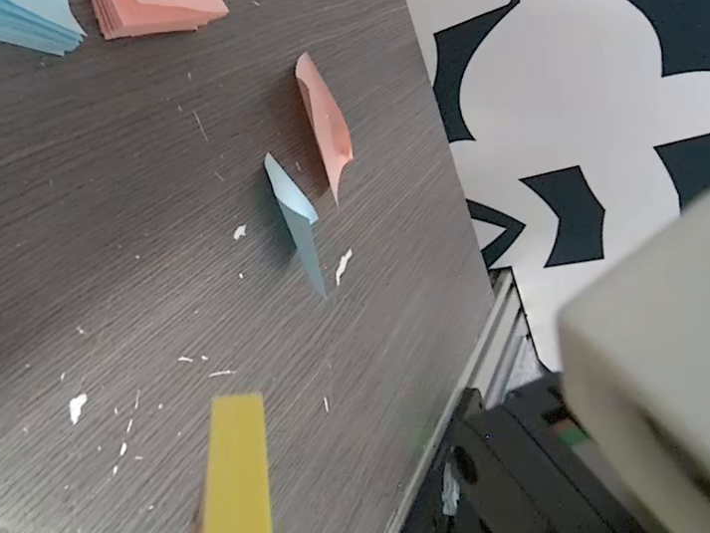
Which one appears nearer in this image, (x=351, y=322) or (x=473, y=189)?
(x=351, y=322)

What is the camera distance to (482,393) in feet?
2.10

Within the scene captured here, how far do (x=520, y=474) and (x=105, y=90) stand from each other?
0.749ft

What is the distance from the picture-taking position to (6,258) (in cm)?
22.0

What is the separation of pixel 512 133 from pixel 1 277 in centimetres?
59.8

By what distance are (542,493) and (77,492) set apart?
0.17 m

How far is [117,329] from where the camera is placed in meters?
0.26

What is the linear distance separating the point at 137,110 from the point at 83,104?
0.03 metres

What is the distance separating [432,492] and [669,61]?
0.42 m

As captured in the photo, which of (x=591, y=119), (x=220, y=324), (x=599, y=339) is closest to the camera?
(x=599, y=339)

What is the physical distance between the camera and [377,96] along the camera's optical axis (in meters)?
0.55

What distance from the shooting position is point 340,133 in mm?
469

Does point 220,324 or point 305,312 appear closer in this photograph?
point 220,324

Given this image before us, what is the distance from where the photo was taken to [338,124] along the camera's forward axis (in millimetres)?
467

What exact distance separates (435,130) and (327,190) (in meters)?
0.25

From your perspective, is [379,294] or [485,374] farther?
[485,374]

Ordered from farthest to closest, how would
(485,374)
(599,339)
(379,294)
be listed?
(485,374)
(379,294)
(599,339)

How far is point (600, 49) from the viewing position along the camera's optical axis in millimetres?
675

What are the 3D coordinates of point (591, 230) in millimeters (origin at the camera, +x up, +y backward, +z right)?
(36, -739, 230)

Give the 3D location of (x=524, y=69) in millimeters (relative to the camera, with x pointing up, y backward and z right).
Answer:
(184, -701, 159)

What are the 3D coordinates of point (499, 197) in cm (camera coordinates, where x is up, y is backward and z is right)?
(7.1, -75.9, 14.6)

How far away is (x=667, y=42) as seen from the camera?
65.5 cm

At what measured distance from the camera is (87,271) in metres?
0.25
